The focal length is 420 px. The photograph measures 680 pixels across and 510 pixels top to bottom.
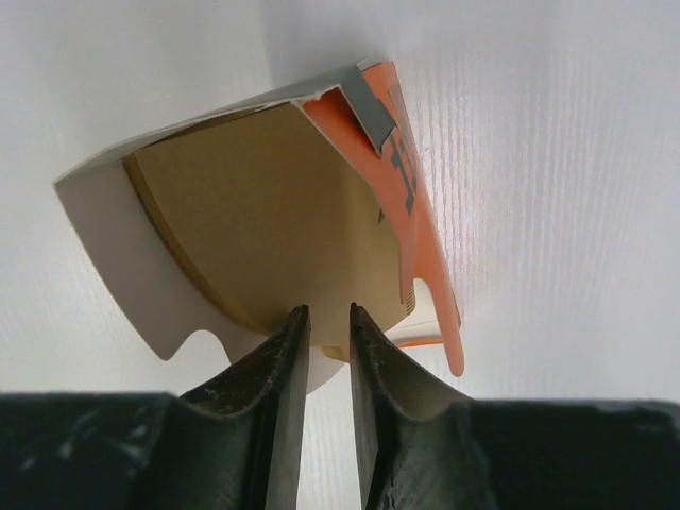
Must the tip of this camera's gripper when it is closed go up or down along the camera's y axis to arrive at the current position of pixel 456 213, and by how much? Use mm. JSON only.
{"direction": "up", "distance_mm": 42}

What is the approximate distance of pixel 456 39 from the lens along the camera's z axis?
0.17 metres

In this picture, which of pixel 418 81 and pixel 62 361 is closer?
pixel 418 81

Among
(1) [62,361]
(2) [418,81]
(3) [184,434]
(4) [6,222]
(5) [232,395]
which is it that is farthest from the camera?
(1) [62,361]

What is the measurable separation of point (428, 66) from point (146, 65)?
122 millimetres

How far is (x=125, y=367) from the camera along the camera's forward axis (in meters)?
0.24

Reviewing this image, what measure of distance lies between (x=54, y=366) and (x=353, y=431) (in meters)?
0.18

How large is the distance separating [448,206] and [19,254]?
219 mm

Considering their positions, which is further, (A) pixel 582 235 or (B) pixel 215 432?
(A) pixel 582 235

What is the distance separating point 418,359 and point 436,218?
0.08 meters

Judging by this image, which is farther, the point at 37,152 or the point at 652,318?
the point at 652,318

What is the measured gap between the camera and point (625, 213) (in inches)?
7.96

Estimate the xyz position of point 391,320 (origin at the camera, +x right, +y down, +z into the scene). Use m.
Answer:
(0.027, 0.032, 0.216)

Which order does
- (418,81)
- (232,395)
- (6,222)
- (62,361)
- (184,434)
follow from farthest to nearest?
(62,361)
(6,222)
(418,81)
(232,395)
(184,434)

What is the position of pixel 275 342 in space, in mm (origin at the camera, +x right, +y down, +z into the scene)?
(-16, 21, 105)

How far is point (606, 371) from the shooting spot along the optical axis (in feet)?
0.78

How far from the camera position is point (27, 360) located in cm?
23.7

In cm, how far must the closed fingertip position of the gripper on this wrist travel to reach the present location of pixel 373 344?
4.6

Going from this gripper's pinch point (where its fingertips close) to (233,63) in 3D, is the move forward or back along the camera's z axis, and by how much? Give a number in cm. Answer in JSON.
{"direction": "forward", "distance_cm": 3.0}

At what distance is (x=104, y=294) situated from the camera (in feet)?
0.72

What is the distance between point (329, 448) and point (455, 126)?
20.2 cm

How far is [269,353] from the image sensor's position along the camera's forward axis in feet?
0.32

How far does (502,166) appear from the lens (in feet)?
0.64

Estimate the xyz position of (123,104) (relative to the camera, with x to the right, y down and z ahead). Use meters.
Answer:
(-0.097, -0.069, 0.185)

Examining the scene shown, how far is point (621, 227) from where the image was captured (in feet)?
0.67

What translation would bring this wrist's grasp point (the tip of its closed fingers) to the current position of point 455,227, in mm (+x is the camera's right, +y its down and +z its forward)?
(61, -35, 57)

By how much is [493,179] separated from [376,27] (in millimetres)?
86
